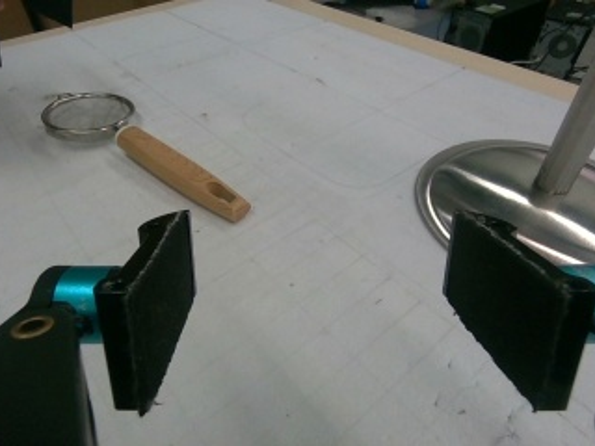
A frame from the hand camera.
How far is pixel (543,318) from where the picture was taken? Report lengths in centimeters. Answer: About 7.5 cm
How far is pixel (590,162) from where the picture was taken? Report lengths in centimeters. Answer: About 27.9 cm
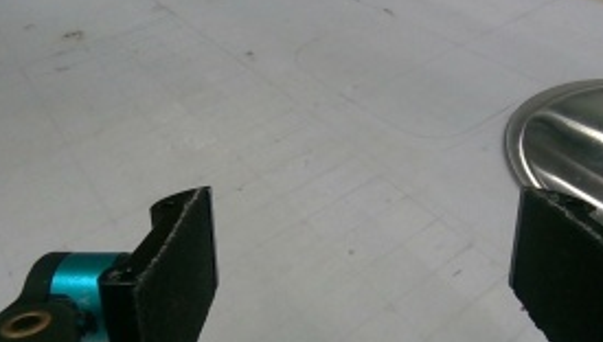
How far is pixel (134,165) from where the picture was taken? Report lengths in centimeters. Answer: About 26.3 cm
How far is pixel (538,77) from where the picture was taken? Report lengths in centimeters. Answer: About 29.5 cm
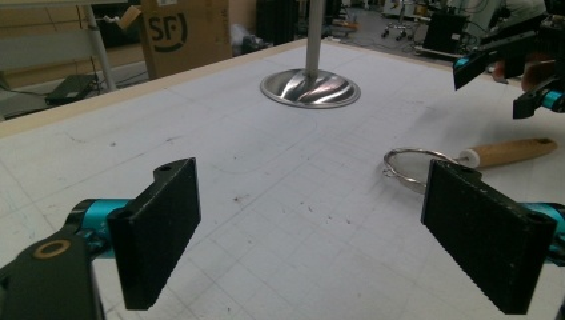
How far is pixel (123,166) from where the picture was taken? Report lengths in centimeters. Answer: About 26.3 cm
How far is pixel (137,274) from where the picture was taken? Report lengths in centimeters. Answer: About 6.9 cm
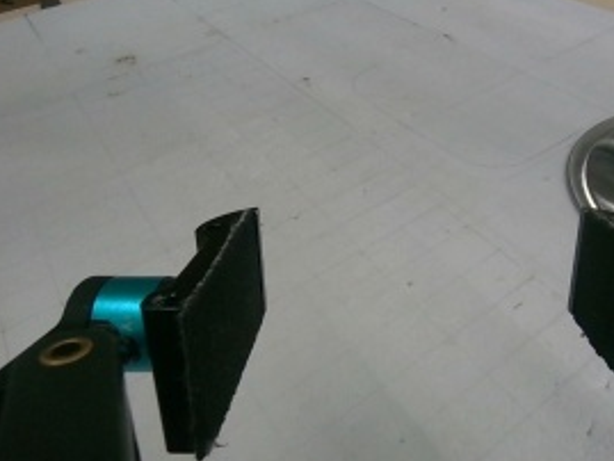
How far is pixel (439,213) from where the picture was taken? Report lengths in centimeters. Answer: About 23.5 cm
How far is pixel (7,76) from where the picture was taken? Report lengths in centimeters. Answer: About 41.3 cm
